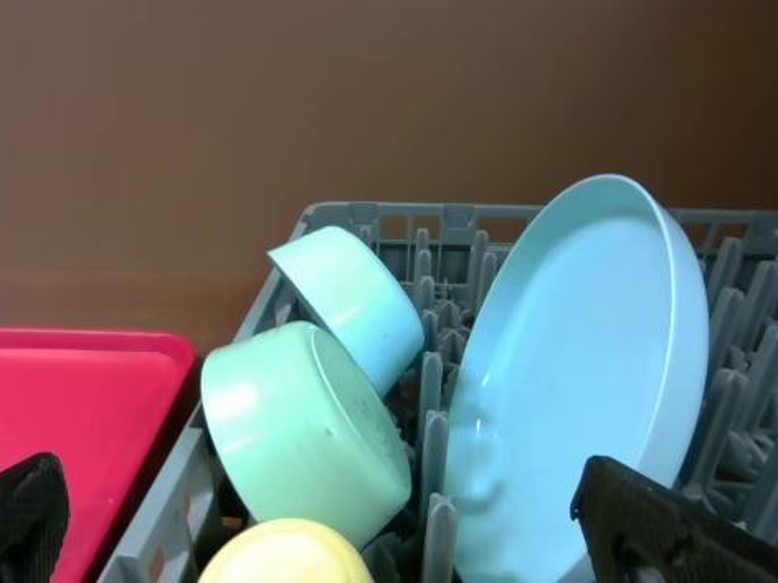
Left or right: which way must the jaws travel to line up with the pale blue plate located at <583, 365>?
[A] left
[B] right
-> B
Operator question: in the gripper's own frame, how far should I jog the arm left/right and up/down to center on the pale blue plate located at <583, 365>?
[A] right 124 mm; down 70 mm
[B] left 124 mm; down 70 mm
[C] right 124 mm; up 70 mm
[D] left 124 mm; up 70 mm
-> A
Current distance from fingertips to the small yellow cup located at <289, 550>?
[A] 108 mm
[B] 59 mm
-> B
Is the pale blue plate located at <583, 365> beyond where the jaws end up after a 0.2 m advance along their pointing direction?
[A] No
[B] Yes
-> A
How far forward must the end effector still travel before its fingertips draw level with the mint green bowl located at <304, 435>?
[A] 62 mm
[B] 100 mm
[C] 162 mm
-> B
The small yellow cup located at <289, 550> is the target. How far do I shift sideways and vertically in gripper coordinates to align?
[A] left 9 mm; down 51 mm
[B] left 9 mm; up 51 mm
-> A
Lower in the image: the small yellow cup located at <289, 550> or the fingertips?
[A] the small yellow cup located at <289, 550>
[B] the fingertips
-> A
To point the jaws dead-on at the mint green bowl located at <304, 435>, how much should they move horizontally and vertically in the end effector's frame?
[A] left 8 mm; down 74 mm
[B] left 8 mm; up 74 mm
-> A
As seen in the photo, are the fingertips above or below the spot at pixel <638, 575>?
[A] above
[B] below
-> A
